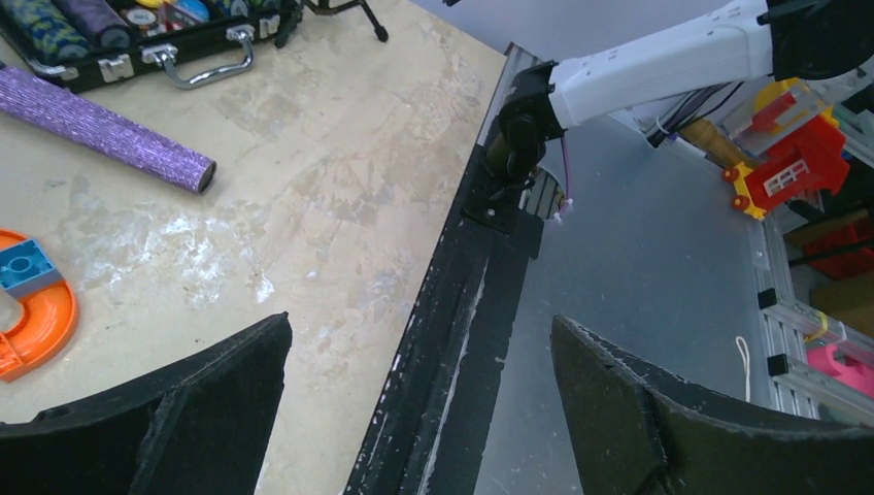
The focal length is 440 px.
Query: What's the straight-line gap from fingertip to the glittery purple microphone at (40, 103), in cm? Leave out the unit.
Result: 44.7
